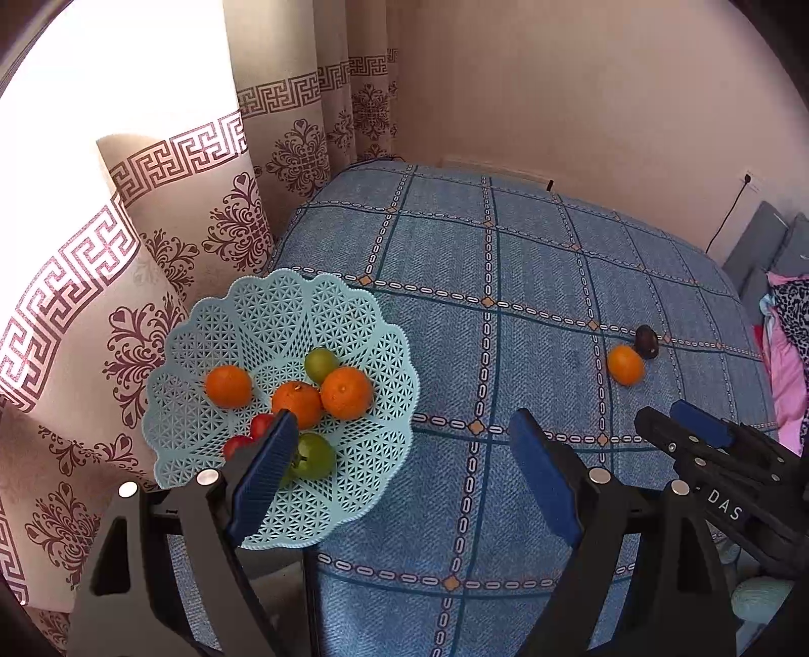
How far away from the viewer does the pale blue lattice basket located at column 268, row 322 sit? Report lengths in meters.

It's about 0.265m away.

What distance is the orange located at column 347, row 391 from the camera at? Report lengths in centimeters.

Estimated at 21.2cm.

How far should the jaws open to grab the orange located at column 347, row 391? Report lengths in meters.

Just about 0.038m.

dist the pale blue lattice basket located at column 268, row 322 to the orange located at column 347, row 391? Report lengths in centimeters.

I'd say 11.0cm.

